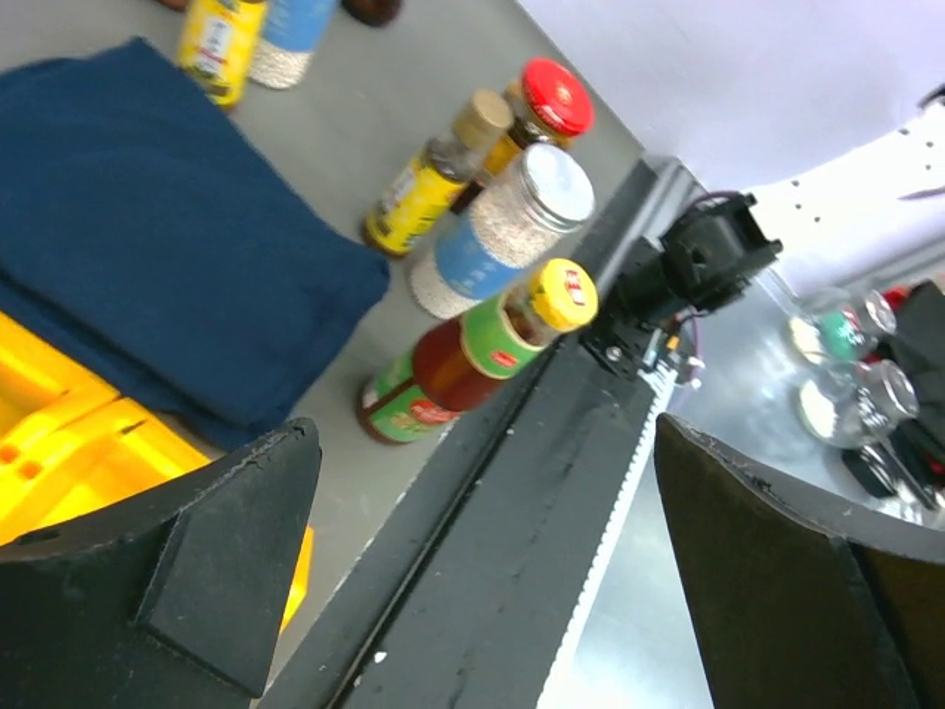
Along the gripper's pointing direction, how far is the fingertip plane from the white-lidded jar at (539, 200) in centimetres? 21.3
Relative to my gripper, is the white-lidded jar at (539, 200) on the left or the right? right
